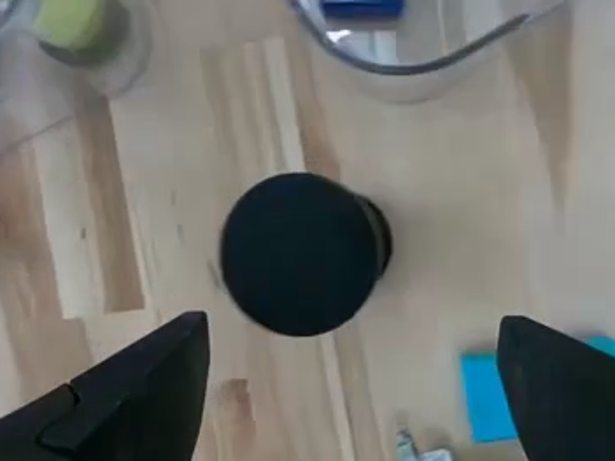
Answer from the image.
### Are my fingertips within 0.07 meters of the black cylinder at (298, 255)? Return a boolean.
true

